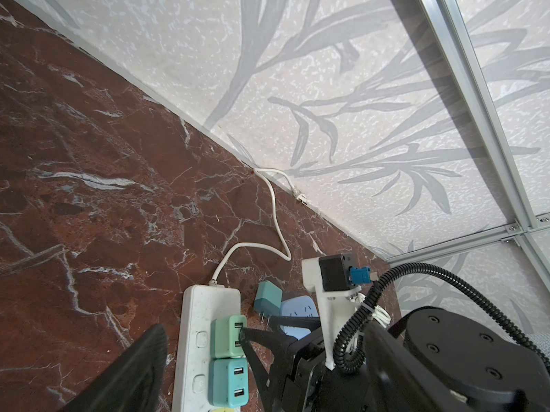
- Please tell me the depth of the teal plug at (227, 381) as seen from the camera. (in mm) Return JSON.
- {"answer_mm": 243}
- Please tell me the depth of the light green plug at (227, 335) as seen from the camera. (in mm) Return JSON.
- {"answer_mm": 265}
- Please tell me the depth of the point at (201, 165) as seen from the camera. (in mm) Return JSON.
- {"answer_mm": 427}
